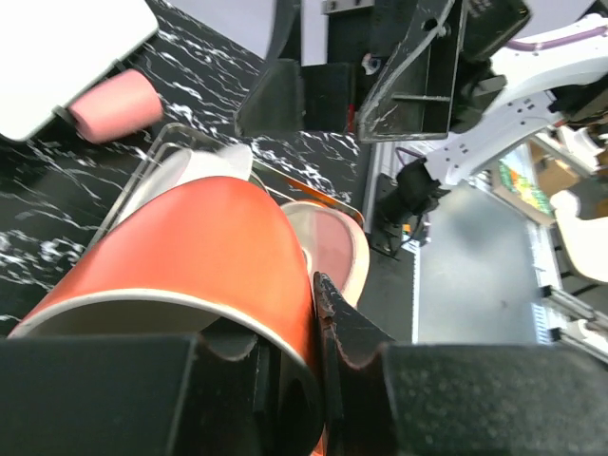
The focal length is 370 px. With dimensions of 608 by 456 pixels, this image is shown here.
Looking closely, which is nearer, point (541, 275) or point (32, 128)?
point (32, 128)

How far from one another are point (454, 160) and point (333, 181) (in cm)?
23.1

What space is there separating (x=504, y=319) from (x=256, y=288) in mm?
832

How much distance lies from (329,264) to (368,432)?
35.9 centimetres

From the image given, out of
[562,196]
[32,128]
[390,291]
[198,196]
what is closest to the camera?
[198,196]

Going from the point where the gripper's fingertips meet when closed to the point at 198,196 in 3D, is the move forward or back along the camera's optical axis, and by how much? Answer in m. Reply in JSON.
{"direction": "back", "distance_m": 0.025}

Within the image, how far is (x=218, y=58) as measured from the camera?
2.450 ft

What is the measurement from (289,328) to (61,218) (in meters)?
0.489

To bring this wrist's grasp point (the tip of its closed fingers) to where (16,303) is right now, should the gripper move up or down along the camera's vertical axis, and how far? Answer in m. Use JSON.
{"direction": "down", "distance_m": 0.060}

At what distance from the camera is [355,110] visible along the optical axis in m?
0.281

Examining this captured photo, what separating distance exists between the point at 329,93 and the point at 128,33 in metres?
0.523

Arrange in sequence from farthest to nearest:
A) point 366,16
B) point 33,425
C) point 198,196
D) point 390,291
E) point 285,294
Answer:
1. point 390,291
2. point 366,16
3. point 198,196
4. point 285,294
5. point 33,425

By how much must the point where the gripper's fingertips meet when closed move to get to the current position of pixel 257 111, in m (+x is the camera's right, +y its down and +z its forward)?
(-0.030, -0.101, 0.103)

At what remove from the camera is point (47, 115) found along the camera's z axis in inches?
18.57

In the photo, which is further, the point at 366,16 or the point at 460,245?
the point at 460,245

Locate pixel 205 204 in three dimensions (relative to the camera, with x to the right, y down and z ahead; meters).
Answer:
(-0.032, -0.008, 0.117)

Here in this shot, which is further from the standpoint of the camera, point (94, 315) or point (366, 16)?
point (366, 16)

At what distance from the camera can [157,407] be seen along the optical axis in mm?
30

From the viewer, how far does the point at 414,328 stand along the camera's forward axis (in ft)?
2.126

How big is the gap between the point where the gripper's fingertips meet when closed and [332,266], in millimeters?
254

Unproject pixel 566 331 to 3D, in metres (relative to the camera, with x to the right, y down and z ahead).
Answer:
(0.590, 0.225, 0.827)

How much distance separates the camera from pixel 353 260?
1.265ft

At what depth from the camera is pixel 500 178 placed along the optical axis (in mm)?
1019

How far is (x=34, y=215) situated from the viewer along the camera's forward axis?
45.4 cm

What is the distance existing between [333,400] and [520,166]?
50.11 inches

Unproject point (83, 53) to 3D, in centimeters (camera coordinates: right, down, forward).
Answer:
(-32.6, -26.1, 53.7)

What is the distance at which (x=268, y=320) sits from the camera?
0.084m
